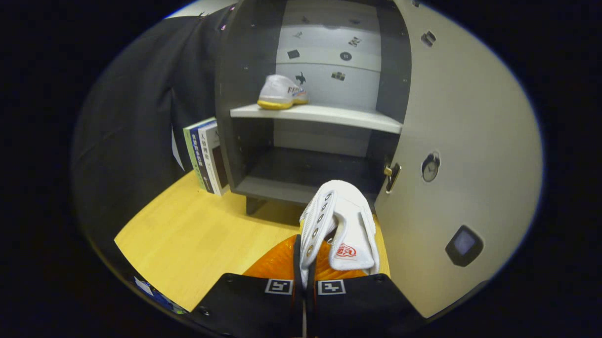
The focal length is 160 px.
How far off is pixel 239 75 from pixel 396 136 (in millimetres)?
351

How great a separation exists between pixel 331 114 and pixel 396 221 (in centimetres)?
23.1

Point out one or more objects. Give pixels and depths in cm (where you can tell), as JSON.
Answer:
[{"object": "white shoe", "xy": [341, 225]}, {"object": "light wooden floor", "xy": [186, 235], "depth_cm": 33.3}]

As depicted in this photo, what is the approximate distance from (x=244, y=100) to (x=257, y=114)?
0.10m

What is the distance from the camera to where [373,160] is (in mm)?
430

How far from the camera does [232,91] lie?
266 millimetres

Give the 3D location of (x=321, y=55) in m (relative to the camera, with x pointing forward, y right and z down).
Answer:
(0.389, 0.058, -0.419)

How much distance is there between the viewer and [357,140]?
1.672 ft

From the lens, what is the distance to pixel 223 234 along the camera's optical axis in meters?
0.36

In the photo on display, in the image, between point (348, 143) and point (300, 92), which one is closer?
point (300, 92)

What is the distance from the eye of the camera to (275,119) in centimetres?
53.9

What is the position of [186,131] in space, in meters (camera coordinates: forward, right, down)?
(0.391, -0.352, -0.134)

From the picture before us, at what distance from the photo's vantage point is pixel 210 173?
1.535ft

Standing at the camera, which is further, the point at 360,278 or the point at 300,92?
the point at 300,92

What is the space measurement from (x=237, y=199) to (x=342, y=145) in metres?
0.40

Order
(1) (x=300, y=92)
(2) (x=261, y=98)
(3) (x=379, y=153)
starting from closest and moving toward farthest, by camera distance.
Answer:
1. (2) (x=261, y=98)
2. (1) (x=300, y=92)
3. (3) (x=379, y=153)

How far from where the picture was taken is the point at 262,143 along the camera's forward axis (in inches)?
19.10

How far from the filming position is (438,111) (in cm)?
13.6
